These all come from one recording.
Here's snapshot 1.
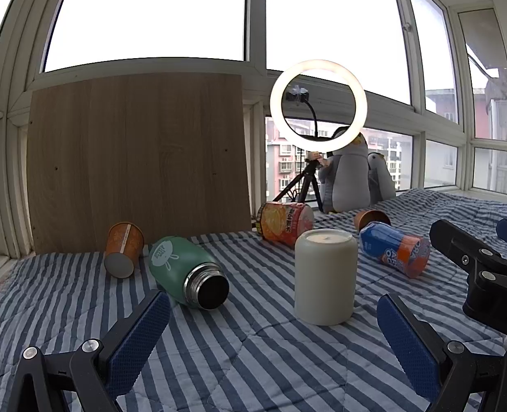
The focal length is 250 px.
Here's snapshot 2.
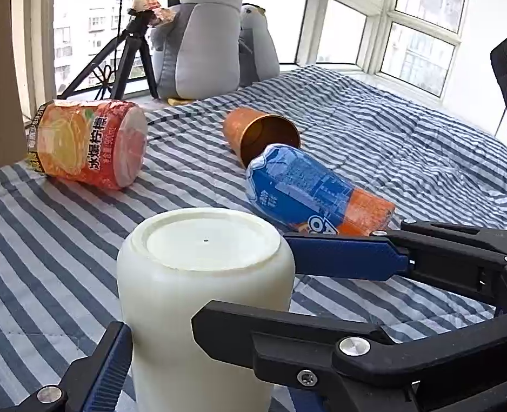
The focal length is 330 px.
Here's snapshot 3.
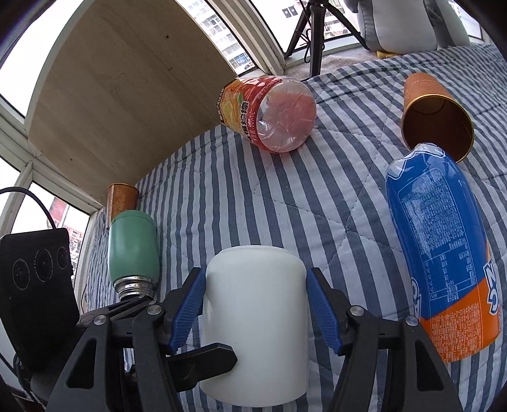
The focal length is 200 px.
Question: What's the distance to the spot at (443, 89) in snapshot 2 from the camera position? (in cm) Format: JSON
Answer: {"estimate_cm": 151.2}

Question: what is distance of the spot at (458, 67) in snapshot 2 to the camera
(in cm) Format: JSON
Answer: {"estimate_cm": 137.2}

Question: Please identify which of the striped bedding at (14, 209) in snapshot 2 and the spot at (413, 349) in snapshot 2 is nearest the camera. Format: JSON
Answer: {"estimate": "spot at (413, 349) in snapshot 2"}

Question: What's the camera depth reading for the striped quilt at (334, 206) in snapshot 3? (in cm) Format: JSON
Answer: {"estimate_cm": 16.4}

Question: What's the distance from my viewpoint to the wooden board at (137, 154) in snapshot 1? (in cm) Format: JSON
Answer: {"estimate_cm": 51.8}

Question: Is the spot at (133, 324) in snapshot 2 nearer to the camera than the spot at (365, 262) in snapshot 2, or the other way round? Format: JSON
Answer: {"estimate": "spot at (133, 324) in snapshot 2"}

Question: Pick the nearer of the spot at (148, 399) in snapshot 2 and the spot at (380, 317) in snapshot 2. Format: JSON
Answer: {"estimate": "spot at (148, 399) in snapshot 2"}

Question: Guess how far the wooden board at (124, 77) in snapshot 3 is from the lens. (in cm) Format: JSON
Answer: {"estimate_cm": 25.4}

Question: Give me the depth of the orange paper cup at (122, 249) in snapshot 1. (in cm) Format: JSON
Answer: {"estimate_cm": 36.4}

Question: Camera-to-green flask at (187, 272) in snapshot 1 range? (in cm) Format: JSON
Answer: {"estimate_cm": 28.0}

